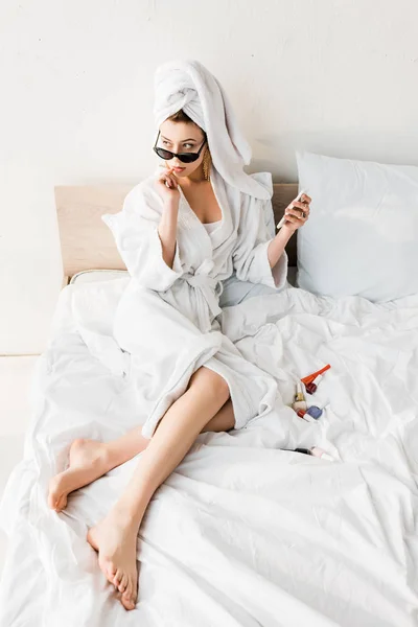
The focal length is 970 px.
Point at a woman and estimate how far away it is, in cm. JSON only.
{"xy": [183, 303], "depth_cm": 273.6}
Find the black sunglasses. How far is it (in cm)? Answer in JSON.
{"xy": [179, 156], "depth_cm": 263.5}
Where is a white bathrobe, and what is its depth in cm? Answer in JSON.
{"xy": [191, 295], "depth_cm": 276.6}
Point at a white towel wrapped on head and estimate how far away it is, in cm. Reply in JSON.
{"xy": [208, 117], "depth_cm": 263.5}
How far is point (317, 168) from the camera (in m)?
2.96
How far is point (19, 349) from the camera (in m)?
3.46
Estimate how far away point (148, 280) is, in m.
2.67
